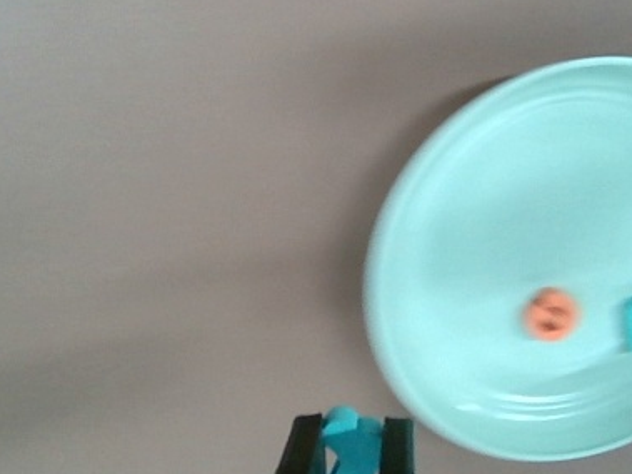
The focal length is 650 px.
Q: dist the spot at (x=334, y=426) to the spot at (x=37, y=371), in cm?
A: Approx. 20.2 centimetres
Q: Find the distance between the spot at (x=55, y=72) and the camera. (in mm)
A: Approx. 263 millimetres
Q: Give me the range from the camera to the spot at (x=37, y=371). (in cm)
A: Approx. 30.8 centimetres
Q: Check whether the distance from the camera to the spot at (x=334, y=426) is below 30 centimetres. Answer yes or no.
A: Yes
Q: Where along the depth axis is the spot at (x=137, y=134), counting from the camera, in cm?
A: Approx. 27.3 centimetres
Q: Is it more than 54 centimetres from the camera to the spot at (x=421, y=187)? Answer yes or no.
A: No
